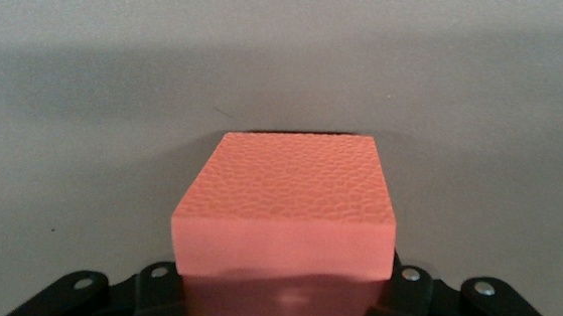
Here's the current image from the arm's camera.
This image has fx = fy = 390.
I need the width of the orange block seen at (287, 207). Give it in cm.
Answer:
6.0 cm or so.
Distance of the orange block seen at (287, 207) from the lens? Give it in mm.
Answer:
The orange block seen at (287, 207) sits about 108 mm away.
